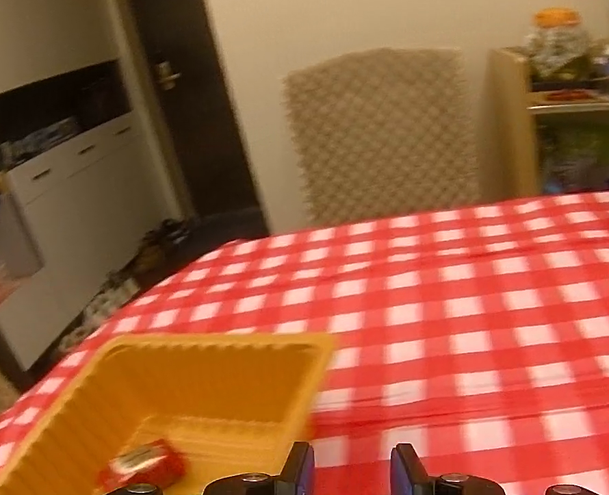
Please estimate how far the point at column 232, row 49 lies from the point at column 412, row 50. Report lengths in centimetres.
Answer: 55.6cm
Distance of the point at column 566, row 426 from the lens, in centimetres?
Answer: 28.8cm
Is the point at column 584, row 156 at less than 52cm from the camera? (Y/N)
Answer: N
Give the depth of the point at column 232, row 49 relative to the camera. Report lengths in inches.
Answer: 56.0in
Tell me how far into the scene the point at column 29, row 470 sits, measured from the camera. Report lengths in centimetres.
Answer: 30.6cm
